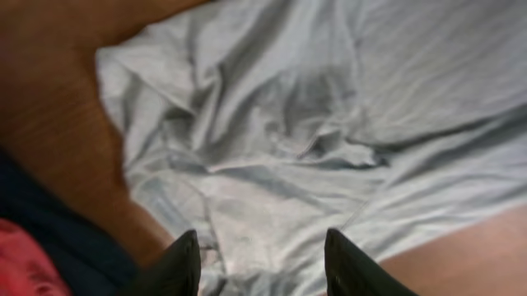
The TCP must translate sideways to align with the dark cloth located at x=49, y=239, by 186mm left.
Along the tool axis, the dark cloth located at x=49, y=239 sits beyond the tool tip by 100mm.
